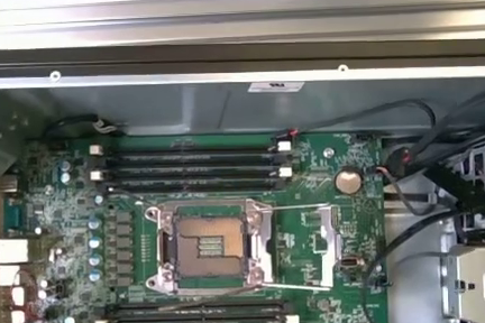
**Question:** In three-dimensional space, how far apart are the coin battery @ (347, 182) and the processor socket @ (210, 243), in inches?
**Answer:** 4.8in.

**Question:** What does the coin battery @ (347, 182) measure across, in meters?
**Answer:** 0.024m.

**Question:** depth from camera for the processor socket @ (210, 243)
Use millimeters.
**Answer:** 357mm.

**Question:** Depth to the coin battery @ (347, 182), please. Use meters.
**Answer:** 0.355m.

